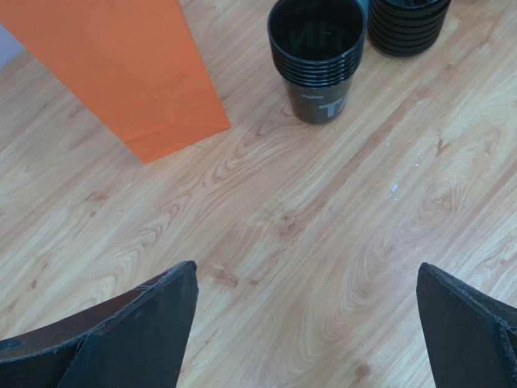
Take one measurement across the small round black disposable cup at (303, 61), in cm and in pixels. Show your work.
True size ≈ 8.2 cm
Edge pixels: (273, 61), (359, 61)
Size in pixels = 359 − 273 = 86 px
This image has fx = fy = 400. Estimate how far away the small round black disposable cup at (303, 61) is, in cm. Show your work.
Distance = focal length × true size ÷ size in pixels = 400 × 8.2 ÷ 86 = 38.1 cm
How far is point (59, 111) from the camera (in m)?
0.49
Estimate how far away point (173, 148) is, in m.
0.47
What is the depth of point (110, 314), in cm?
9.4
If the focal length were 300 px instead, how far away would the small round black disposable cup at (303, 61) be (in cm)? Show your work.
Distance = focal length × true size ÷ size in pixels = 300 × 8.2 ÷ 86 = 28.6 cm
